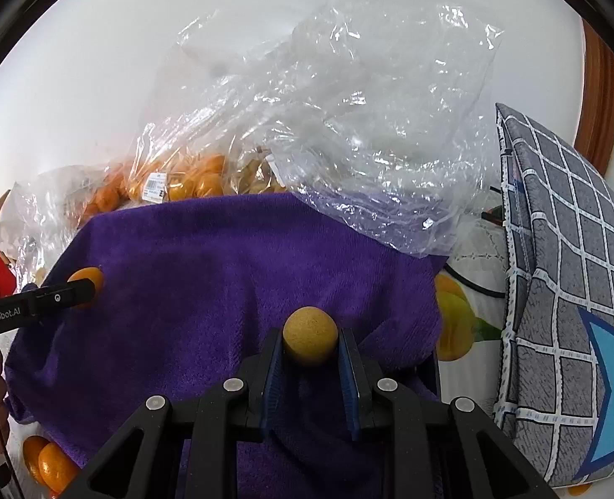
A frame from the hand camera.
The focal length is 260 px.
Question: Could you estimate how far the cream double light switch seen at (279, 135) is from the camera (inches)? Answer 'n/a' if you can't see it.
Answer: n/a

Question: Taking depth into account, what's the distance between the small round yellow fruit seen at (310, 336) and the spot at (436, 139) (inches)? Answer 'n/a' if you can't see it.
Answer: 6 in

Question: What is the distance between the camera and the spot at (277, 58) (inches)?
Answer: 9 in

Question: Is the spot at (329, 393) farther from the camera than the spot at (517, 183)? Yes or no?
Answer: no

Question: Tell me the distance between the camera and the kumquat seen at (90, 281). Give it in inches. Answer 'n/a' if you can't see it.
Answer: 6 in

